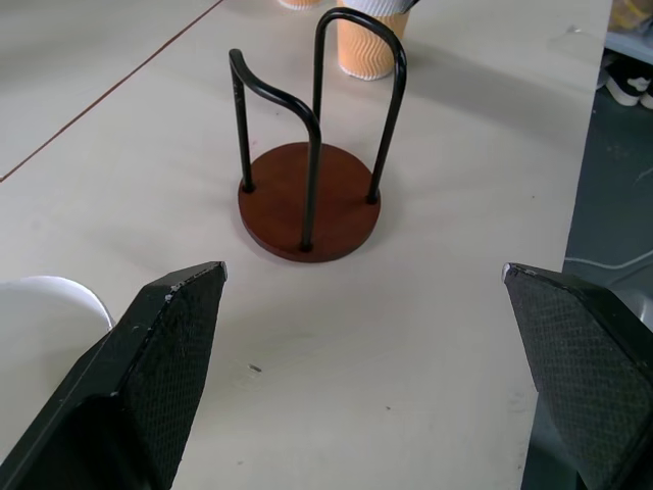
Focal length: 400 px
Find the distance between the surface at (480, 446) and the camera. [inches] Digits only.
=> 8.9
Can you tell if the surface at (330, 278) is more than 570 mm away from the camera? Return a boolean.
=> false
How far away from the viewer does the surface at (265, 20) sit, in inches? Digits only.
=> 16.1
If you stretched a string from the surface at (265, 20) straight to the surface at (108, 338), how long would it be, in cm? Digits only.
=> 42.1
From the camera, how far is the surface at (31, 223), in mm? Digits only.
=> 272
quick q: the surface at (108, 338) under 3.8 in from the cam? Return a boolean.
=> true
